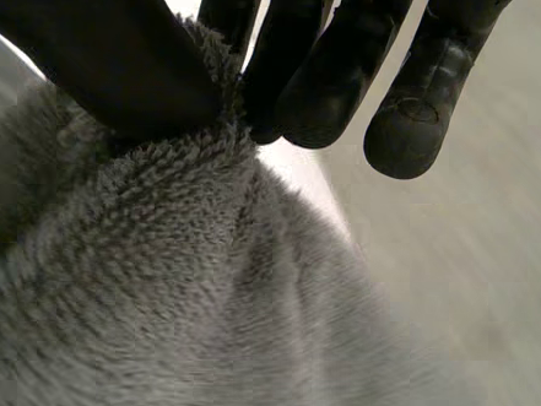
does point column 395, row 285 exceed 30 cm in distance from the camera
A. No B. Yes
B
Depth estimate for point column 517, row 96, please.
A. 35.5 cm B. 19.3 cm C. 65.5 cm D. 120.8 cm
C
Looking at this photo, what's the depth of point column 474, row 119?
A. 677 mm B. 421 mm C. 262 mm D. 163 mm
A
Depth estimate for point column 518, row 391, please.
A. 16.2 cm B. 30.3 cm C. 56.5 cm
C
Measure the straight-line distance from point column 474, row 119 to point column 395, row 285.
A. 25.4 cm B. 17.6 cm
A
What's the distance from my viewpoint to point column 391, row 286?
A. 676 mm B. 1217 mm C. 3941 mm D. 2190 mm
A
